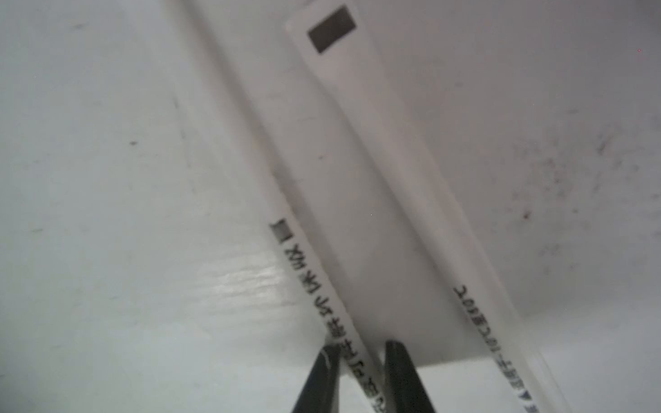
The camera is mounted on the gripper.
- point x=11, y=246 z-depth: 8.9 centimeters.
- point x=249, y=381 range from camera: 10.1 centimeters.
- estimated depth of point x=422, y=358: 9.1 centimeters.
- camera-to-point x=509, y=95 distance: 6.3 centimeters.
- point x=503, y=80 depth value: 6.2 centimeters.
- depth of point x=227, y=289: 8.9 centimeters.
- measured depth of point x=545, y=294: 7.9 centimeters.
